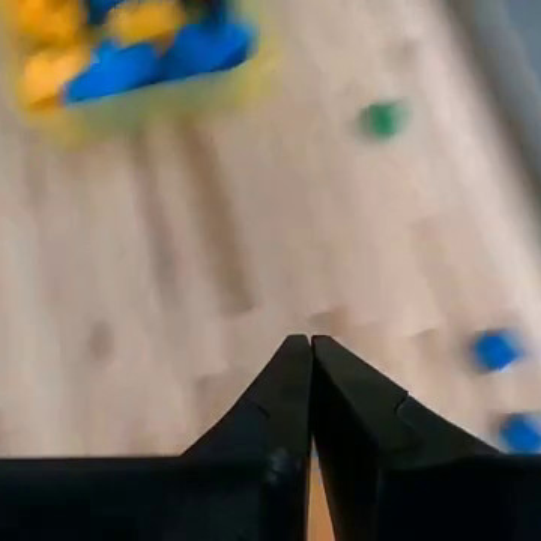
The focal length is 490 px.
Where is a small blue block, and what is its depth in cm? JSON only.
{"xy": [496, 350], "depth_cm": 46.2}
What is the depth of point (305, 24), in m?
0.56
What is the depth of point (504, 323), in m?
0.49
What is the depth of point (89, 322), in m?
0.45
